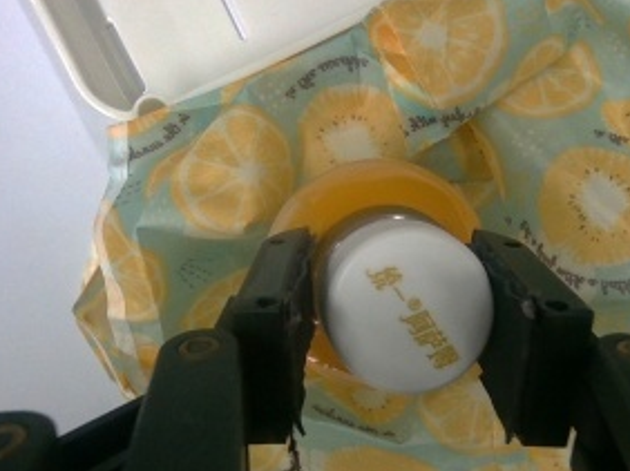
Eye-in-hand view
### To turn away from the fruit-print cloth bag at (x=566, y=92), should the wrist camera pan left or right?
Left

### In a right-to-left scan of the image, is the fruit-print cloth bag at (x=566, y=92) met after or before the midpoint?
Before

